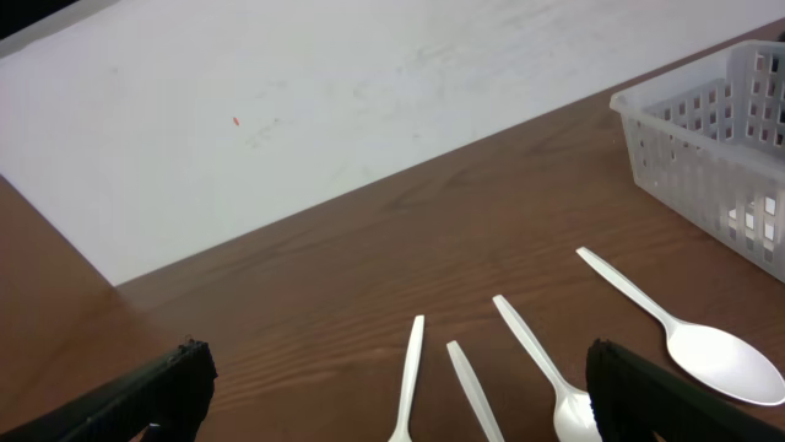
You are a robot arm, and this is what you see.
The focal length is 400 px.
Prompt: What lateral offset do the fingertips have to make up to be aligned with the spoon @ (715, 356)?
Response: 18.0 centimetres to the right, approximately.

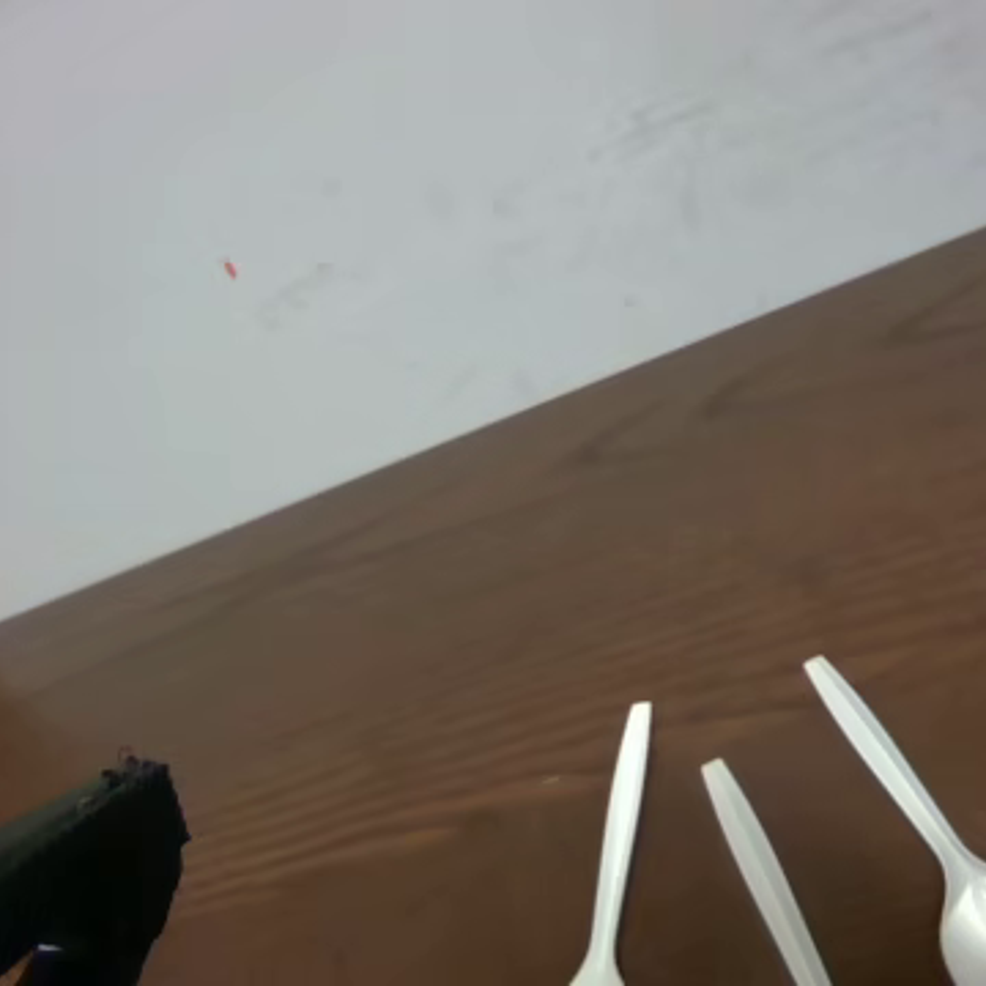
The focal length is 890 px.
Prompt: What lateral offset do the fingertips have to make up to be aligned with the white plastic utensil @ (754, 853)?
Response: 5.2 centimetres to the right, approximately.

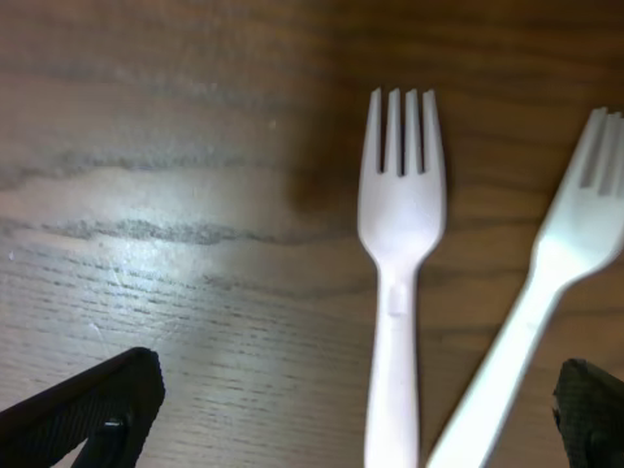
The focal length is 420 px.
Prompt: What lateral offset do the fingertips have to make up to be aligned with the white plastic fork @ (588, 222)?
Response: 7.2 centimetres to the right, approximately.

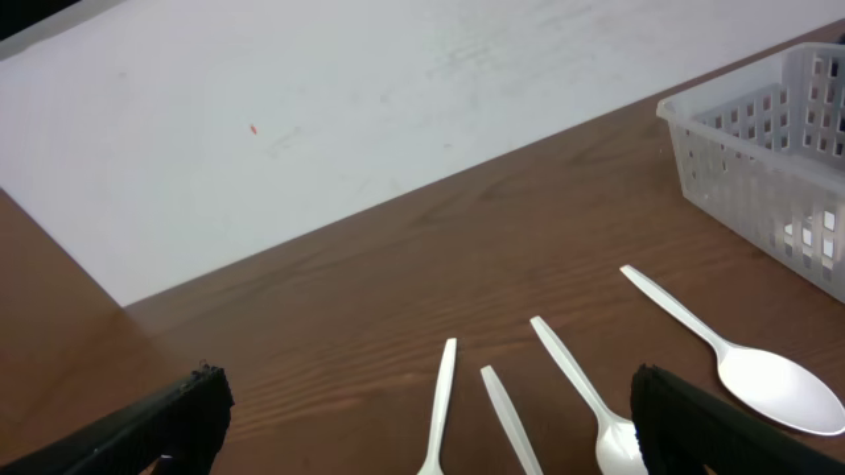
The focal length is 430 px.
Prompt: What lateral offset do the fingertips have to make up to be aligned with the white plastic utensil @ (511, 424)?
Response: 5.4 centimetres to the right, approximately.

